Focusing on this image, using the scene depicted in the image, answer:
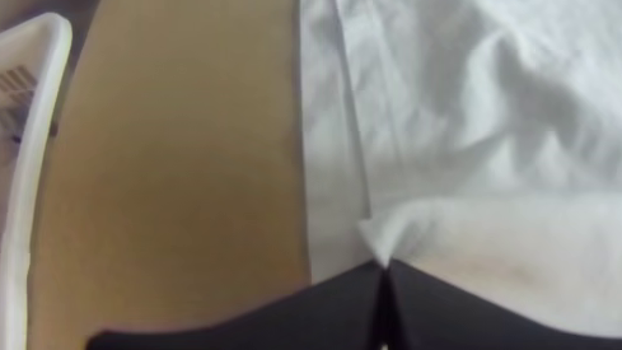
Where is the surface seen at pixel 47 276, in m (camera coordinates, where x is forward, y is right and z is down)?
(0.278, -0.199, 0.075)

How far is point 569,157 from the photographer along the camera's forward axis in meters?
0.247

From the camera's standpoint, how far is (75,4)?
70.3 centimetres

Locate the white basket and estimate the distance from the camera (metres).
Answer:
[18, 224], 0.281 metres

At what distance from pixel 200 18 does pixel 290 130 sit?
5.37 inches

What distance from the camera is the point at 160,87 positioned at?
0.318 metres

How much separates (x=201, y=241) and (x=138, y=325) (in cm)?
7.1

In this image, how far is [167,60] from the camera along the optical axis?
1.072 feet

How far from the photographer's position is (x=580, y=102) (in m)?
0.259

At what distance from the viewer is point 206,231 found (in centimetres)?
27.2

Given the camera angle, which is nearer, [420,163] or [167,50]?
[420,163]

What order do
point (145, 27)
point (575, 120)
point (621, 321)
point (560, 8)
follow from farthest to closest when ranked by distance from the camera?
1. point (145, 27)
2. point (560, 8)
3. point (575, 120)
4. point (621, 321)

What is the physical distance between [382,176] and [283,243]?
0.238ft

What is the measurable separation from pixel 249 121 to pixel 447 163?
13.2 cm

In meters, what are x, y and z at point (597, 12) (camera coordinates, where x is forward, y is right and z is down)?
(0.283, 0.228, -0.133)

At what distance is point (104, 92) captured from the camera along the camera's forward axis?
0.327 meters

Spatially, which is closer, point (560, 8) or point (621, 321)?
point (621, 321)

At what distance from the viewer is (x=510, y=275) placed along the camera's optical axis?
203mm
